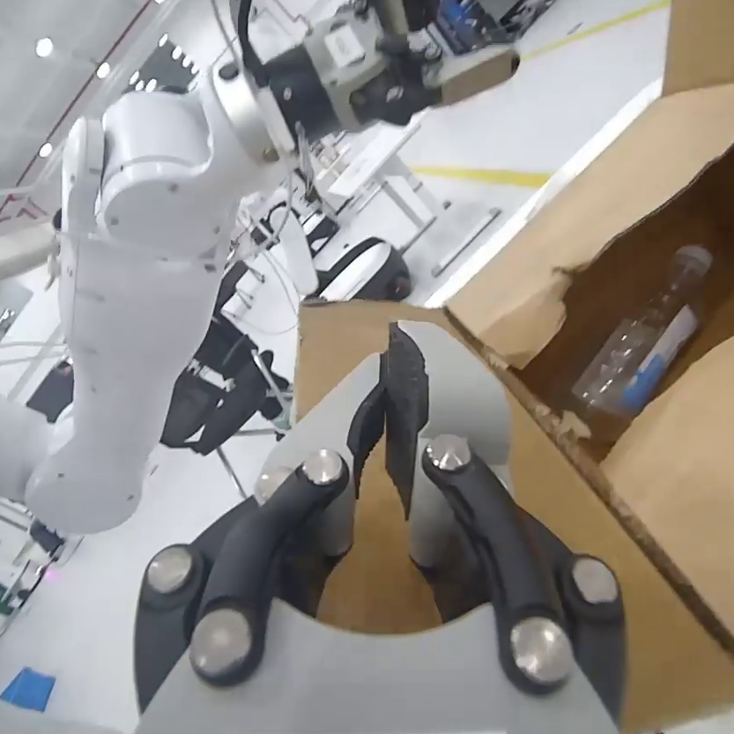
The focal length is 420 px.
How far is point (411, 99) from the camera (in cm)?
24.9
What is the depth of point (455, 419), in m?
0.097
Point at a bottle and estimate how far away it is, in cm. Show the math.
Pixel: (624, 374)
Edge pixels: (593, 417), (711, 257)
Size in pixels = sqrt((711 - 593)^2 + (417 - 257)^2) = 199 px
Physical size ≈ 15.3 cm
Depth = focal length * physical size / size in pixels = 420 * 15.3 / 199 = 32.3 cm
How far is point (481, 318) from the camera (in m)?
0.288
